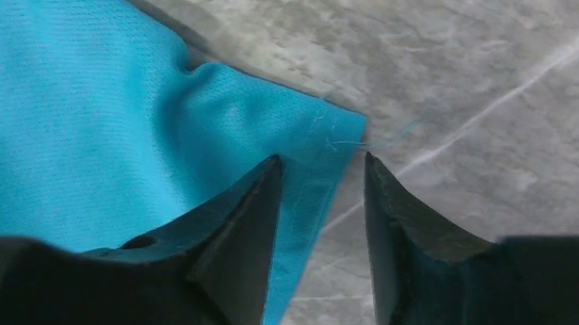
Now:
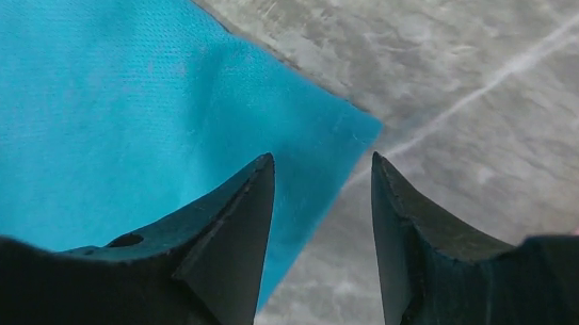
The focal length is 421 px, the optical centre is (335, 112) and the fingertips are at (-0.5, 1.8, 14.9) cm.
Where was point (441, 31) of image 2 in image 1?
[469, 26]
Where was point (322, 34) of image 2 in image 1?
[333, 38]
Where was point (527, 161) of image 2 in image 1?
[575, 164]
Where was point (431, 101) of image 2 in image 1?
[460, 104]
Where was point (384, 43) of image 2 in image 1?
[403, 43]
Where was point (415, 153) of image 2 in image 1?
[444, 161]
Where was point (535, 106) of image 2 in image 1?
out of view
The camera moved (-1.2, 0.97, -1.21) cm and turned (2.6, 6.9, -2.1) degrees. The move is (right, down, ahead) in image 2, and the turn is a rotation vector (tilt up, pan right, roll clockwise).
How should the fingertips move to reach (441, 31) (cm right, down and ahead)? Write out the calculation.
Same point in image 1: (469, 26)
Lens distortion: small
Without the rotation = (469, 26) rotated by (-2.6, -6.9, 2.1) degrees = (417, 52)
Shift in x = 417 - 441 = -24 px
Pixels from centre = 417 - 335 = 82 px
Depth = (focal length · move right - pixels from centre · move ahead) / shift = (421 · (-1.2) - 82 · (-1.21)) / (-24) = (-505.2 - (-99.22)) / (-24) = -405.98 / (-24) = 16.9 cm
Right of the camera = (x - centre x) · depth / focal length = (441 - 335) · 16.9 / 421 = 4.3 cm
Down from the camera = (y - centre y) · depth / focal length = (31 - 112) · 16.9 / 421 = -3.3 cm
Offset = (right, down, depth) - fingertips = (4.3, -3.3, 16.9) - (-0.5, 1.8, 14.9) = (4.8, -5.1, 2.0) cm
Between the fingers? no
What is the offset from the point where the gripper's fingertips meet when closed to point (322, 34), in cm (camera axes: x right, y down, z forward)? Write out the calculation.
Same point in image 1: (333, 38)
Lens distortion: small
Without the rotation = (333, 38) rotated by (-2.6, -6.9, 2.1) degrees = (285, 56)
Shift in x = 285 - 322 = -37 px
Pixels from centre = 285 - 335 = -50 px
Depth = (focal length · move right - pixels from centre · move ahead) / shift = (421 · (-1.2) - (-50) · (-1.21)) / (-37) = (-505.2 - 60.5) / (-37) = -565.7 / (-37) = 15.3 cm
Right of the camera = (x - centre x) · depth / focal length = (322 - 335) · 15.3 / 421 = -0.5 cm
Down from the camera = (y - centre y) · depth / focal length = (34 - 112) · 15.3 / 421 = -2.8 cm
Offset = (right, down, depth) - fingertips = (-0.5, -2.8, 15.3) - (-0.5, 1.8, 14.9) = (0.0, -4.6, 0.4) cm
Between the fingers? no
